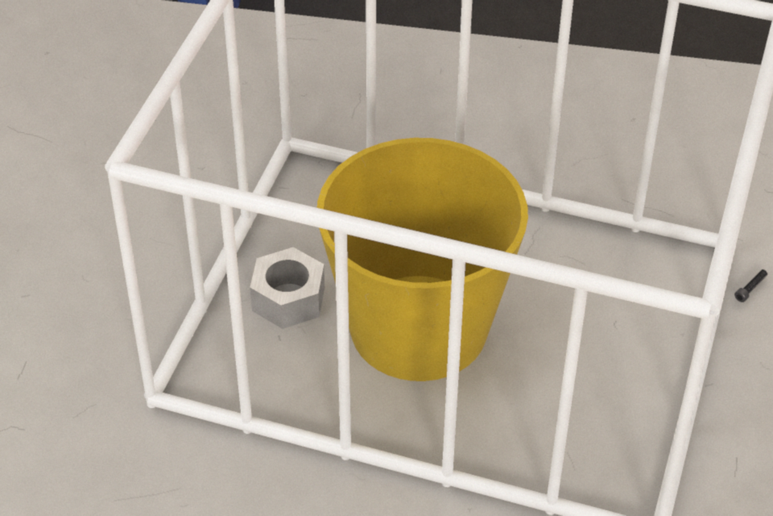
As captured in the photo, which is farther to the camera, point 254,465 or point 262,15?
point 262,15

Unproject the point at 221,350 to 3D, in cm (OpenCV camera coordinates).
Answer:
(-7.6, 4.3, 74.1)

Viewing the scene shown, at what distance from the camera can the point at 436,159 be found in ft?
2.386

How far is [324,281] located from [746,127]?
0.757ft

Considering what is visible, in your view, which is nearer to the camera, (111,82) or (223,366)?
(223,366)

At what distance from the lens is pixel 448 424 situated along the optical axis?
65.7cm

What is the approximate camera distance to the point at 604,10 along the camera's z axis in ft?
7.783

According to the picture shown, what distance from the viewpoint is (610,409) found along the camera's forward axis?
719 millimetres

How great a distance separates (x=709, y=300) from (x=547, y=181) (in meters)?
0.232

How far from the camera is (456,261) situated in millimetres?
586

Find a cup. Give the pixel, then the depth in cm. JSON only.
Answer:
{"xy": [433, 205], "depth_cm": 74.2}

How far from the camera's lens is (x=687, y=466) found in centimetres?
69.7

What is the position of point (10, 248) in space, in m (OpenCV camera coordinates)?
(-0.184, -0.005, 0.784)

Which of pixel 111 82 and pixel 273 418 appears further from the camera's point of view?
pixel 111 82

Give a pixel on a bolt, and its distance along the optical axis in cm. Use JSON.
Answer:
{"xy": [750, 286], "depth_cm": 76.3}

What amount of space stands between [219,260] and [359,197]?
8.5cm

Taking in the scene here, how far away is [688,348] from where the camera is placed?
2.437 feet

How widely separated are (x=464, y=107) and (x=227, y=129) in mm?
141

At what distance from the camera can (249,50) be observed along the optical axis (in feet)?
2.913
